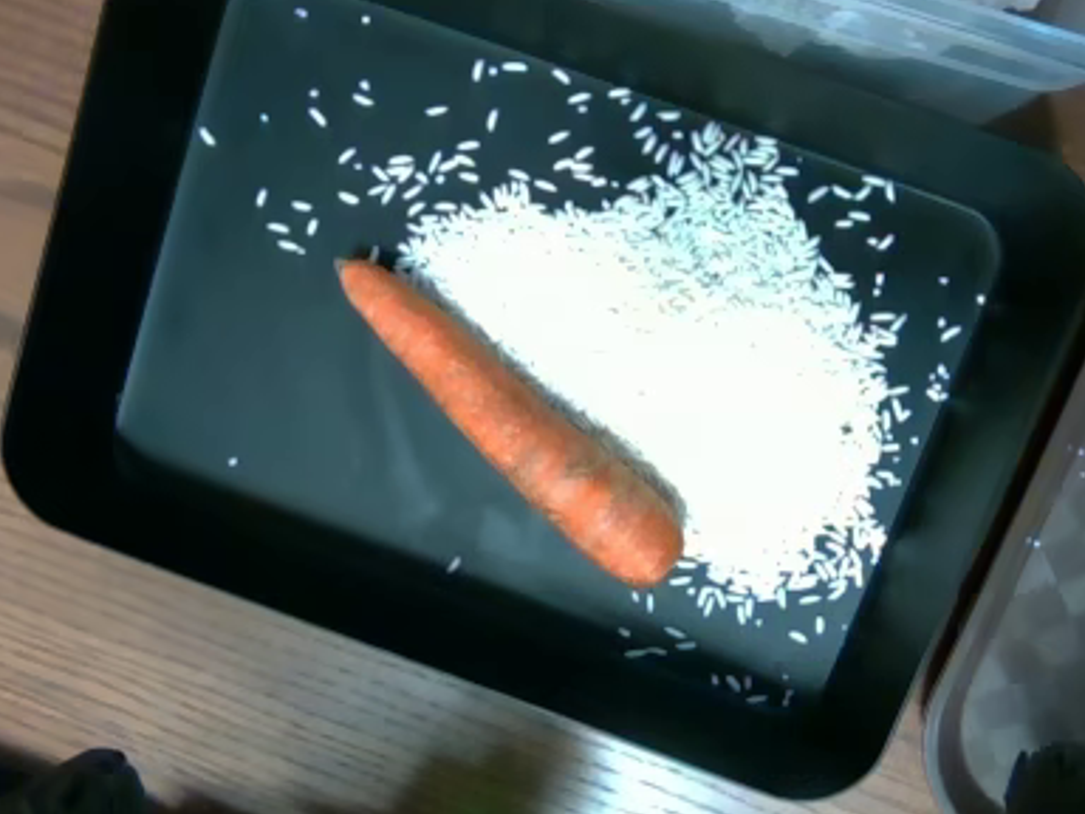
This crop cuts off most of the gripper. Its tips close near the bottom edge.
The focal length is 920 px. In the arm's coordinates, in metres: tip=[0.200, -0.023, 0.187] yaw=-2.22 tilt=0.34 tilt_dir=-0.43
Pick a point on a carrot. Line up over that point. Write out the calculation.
Carrot: at (600, 501)
Spot straight below the gripper: (612, 513)
Offset right in the image ≈ -0.004 m
Offset up in the image ≈ 0.003 m
Image right, in the arm's axes = (cos(yaw), sin(yaw)) = (cos(-2.22), sin(-2.22)) = (-0.605, -0.797)
Image up, in the arm's axes = (-sin(yaw), cos(yaw)) = (0.797, -0.605)
Move = offset right × image right + offset up × image up = -0.004 × (-0.605, -0.797) + 0.003 × (0.797, -0.605) = (0.005, 0.001) m
Goal = tip + move = (0.200, -0.023) + (0.005, 0.001) = (0.205, -0.022) m
Length of the move = √(0.005² + 0.001²) = 0.005 m
Lined up before moving (within 0.02 m)? 0.005 < 0.02, so yes
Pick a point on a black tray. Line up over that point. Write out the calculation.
Black tray: at (204, 425)
Spot straight below the gripper: (612, 513)
Offset right in the image ≈ -0.136 m
Offset up in the image ≈ 0.021 m
Image right, in the arm's axes = (cos(yaw), sin(yaw)) = (cos(-2.22), sin(-2.22)) = (-0.605, -0.797)
Image up, in the arm's axes = (-sin(yaw), cos(yaw)) = (0.797, -0.605)
Move = offset right × image right + offset up × image up = -0.136 × (-0.605, -0.797) + 0.021 × (0.797, -0.605) = (0.099, 0.096) m
Goal = tip + move = (0.200, -0.023) + (0.099, 0.096) = (0.299, 0.073) m
Length of the move = √(0.099² + 0.096²) = 0.138 m
Lined up before moving (within 0.02 m)? 0.138 ≥ 0.02, so no
